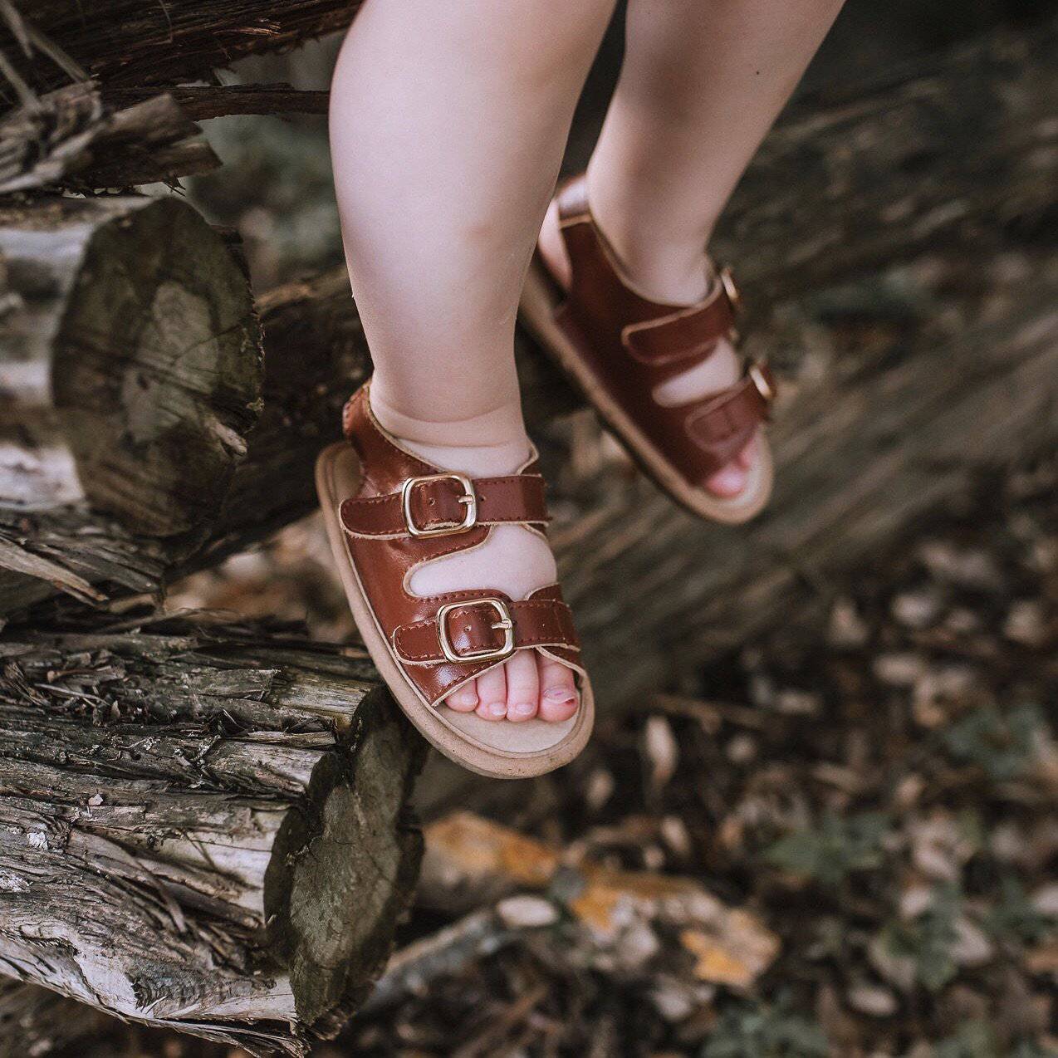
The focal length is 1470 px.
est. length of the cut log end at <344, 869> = 10.2 centimeters
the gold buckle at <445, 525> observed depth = 47.0 centimeters
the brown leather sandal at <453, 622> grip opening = 6.8 centimeters
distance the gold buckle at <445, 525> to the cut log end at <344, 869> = 11.2 centimeters
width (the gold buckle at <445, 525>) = 2.4 centimeters
